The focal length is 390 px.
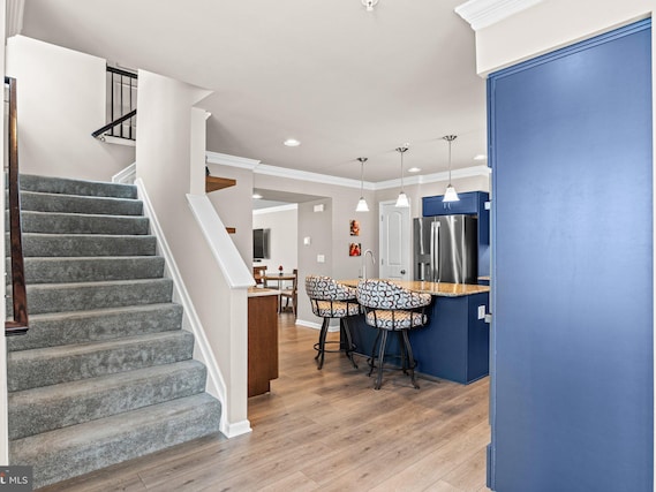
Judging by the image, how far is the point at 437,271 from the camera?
5767 millimetres

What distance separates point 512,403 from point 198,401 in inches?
78.7

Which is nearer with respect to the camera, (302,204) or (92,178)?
(92,178)

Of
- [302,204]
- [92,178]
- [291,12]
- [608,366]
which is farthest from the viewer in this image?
[302,204]

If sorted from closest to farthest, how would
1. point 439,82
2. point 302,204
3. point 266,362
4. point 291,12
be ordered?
point 291,12 < point 439,82 < point 266,362 < point 302,204

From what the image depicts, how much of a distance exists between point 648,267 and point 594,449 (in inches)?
31.6

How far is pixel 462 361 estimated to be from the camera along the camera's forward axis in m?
3.78

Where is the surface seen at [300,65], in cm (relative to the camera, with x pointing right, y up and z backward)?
(-18, 117, -250)

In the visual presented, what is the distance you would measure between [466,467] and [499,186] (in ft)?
5.43

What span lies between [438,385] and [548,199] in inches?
98.4

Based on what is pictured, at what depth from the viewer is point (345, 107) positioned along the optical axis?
323cm

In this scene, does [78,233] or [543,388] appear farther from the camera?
[78,233]

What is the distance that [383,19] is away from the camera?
1988mm

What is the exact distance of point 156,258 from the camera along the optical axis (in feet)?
11.9

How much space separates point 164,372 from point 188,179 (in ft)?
5.01

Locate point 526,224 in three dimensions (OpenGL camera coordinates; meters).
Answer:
(0.95, 0.11, -1.87)

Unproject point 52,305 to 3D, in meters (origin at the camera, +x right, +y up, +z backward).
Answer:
(-2.08, -0.45, -2.88)

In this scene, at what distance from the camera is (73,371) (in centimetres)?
253

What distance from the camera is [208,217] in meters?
3.04

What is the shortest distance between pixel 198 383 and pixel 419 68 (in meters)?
2.68

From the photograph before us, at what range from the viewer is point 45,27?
211cm

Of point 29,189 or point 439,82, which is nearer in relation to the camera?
point 439,82

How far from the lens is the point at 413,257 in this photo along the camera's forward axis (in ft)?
20.3
